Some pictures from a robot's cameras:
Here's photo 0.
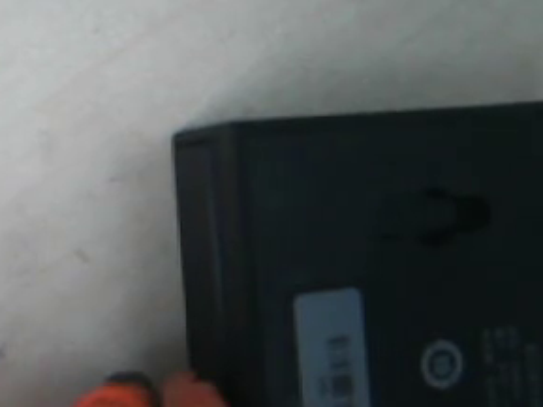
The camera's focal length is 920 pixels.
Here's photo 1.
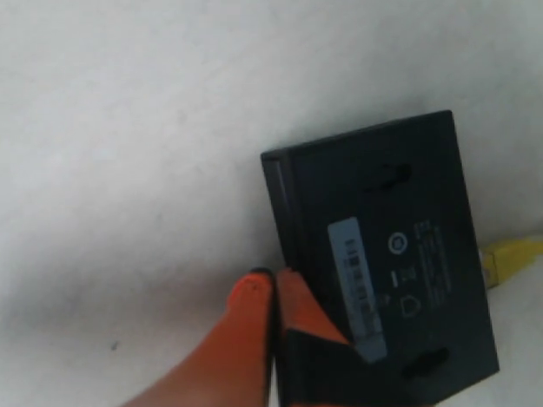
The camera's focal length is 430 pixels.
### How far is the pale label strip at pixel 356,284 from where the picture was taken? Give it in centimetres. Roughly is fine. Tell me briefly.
About 11 centimetres.

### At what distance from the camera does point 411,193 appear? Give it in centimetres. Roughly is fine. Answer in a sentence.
The camera is 12 centimetres from point 411,193.

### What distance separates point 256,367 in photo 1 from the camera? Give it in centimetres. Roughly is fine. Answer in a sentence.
It's 7 centimetres away.

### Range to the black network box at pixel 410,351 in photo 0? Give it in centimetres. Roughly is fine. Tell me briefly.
Estimated at 12 centimetres.

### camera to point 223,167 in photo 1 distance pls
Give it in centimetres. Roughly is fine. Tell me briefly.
Estimated at 12 centimetres.

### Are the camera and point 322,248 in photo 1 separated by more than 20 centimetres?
no

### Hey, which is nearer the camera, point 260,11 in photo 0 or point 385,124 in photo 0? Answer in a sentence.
It's point 385,124 in photo 0.

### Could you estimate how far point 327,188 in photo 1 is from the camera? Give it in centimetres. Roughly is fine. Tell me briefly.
11 centimetres from the camera.

